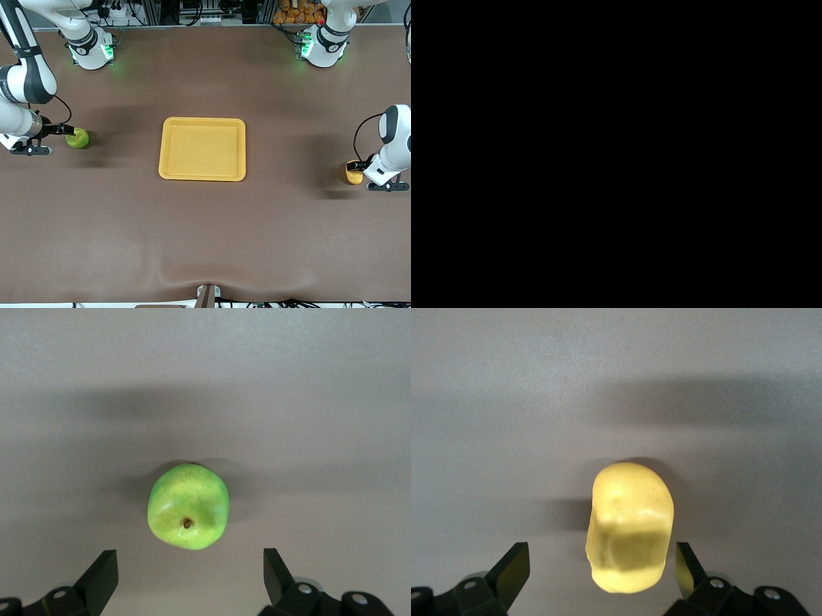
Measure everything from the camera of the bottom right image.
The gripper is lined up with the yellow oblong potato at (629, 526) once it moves 17 millimetres right and 28 millimetres up.
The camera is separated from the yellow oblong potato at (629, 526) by 143 millimetres.
